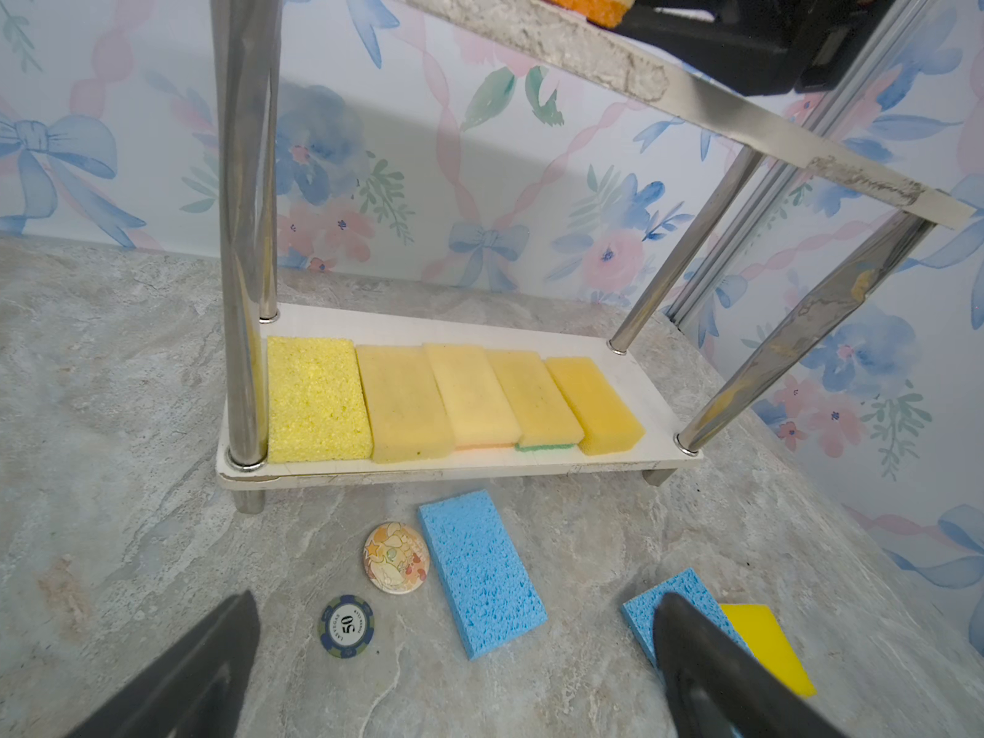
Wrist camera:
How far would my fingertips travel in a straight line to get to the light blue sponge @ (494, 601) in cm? 28.0 cm
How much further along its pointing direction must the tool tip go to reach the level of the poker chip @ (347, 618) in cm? 14.2 cm
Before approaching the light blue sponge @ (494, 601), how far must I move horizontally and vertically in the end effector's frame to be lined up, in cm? right: 3.6 cm, down: 22.1 cm
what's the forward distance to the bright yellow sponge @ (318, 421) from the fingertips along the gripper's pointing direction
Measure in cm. 21.6 cm
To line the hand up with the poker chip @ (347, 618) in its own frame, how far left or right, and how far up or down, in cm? left: 7.8 cm, down: 20.2 cm
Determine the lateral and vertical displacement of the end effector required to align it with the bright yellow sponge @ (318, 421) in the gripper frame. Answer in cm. left: 10.3 cm, down: 8.5 cm
